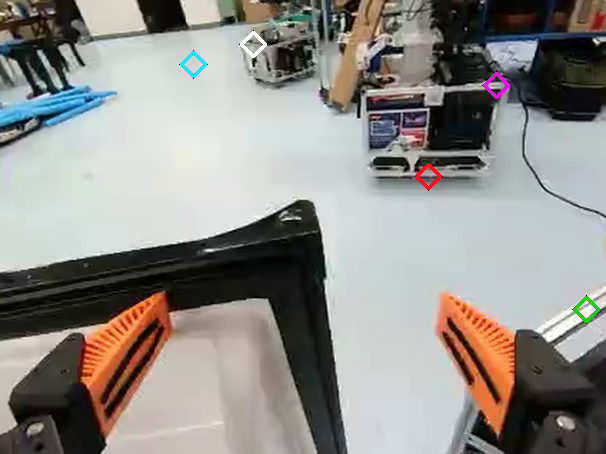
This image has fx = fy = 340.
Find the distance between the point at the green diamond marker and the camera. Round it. 0.4 metres.
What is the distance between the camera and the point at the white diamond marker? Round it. 3.0 metres.
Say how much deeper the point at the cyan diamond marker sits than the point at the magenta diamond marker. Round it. 2.9 metres.
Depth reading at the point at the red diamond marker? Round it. 1.6 metres.
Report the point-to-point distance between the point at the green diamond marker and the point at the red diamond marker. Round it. 1.3 metres.
